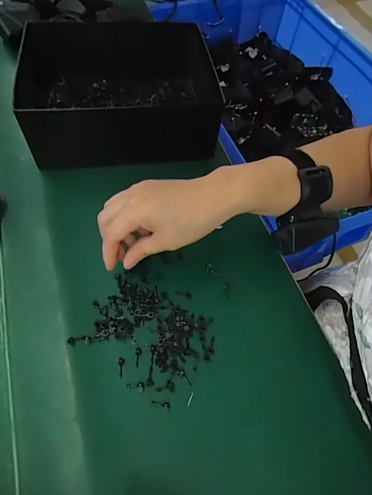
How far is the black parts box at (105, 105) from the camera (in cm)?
44.0
